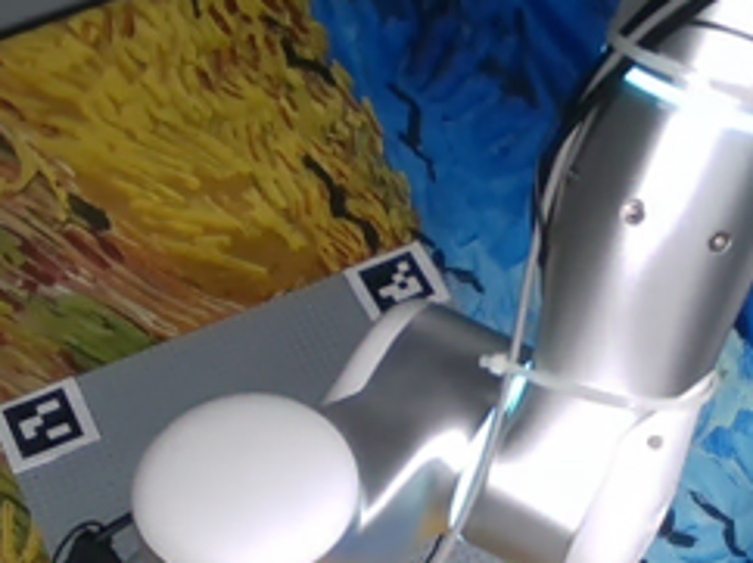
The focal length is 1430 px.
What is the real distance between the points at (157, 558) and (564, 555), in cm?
18.3
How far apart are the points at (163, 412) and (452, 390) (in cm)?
13.7
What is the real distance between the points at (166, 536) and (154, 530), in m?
0.007
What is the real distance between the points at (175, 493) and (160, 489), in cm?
0.7
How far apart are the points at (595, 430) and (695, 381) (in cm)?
4.9
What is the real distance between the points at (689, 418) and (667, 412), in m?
0.019
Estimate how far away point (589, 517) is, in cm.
64.4
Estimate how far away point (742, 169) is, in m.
0.582
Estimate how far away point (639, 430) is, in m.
0.633
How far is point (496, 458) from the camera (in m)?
0.654
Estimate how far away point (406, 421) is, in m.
0.637
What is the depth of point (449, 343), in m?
0.673
